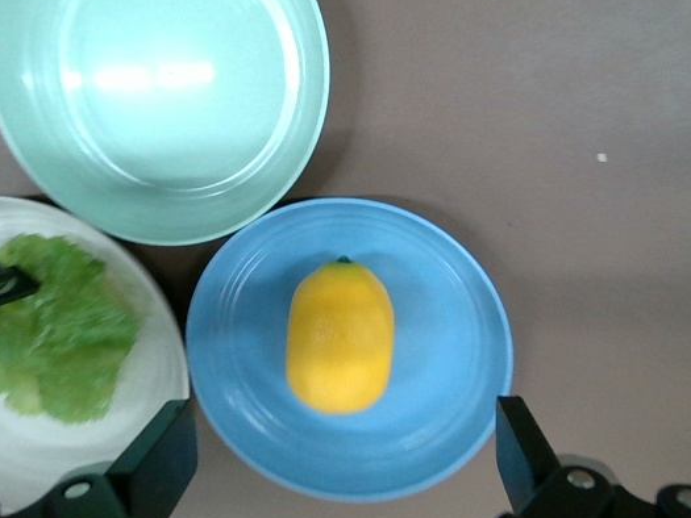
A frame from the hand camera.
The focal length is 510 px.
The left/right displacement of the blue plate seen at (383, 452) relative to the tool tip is 0.6 inches right.
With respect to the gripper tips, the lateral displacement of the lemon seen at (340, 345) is 0.4 inches left.
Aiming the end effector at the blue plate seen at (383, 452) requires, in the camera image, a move down.
